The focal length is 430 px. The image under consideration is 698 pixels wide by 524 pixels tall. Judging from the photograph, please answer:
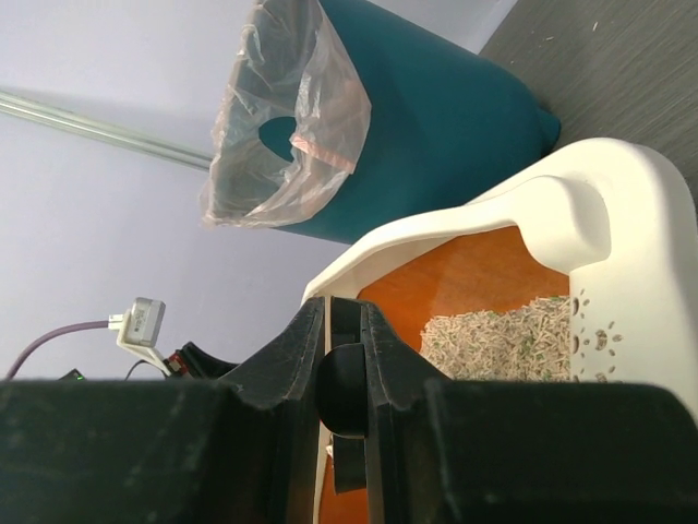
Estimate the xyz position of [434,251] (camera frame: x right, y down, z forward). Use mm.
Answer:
(63, -7, 322)

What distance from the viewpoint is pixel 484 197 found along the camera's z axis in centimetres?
25.7

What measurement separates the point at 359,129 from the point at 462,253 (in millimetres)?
116

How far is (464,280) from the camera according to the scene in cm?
36.0

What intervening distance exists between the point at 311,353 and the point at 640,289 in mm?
124

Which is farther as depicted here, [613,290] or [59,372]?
[59,372]

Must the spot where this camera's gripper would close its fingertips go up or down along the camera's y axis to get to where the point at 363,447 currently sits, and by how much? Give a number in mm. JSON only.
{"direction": "down", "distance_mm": 33}

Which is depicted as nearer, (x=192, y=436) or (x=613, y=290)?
(x=192, y=436)

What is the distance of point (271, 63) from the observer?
0.280 metres

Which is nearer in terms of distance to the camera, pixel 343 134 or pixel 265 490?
pixel 265 490

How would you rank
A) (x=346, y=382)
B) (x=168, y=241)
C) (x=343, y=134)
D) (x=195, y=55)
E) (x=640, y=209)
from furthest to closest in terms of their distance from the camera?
(x=168, y=241) → (x=195, y=55) → (x=343, y=134) → (x=640, y=209) → (x=346, y=382)

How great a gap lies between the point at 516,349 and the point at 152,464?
366mm

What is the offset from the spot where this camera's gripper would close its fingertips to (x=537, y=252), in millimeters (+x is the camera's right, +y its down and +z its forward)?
(86, -22, 41)

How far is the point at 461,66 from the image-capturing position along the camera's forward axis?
1.127 ft

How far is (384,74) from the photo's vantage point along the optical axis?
311 millimetres

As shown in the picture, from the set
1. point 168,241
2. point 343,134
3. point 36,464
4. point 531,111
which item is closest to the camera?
point 36,464

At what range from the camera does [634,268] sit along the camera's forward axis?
0.507ft

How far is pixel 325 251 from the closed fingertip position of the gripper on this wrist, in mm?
814

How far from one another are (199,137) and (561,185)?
0.823 metres

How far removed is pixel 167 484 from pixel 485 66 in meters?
0.398

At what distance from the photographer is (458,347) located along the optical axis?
1.420 feet

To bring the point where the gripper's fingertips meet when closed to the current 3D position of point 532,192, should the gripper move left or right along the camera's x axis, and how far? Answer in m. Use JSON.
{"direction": "right", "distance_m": 0.086}

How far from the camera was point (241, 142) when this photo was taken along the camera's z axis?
288mm

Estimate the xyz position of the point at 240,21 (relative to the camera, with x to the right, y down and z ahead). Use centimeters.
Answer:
(-16.4, -35.7, 63.0)

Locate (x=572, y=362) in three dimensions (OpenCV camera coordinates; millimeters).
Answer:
(93, 43, 178)

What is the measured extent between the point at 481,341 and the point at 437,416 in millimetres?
390

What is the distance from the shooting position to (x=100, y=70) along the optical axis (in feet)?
2.409
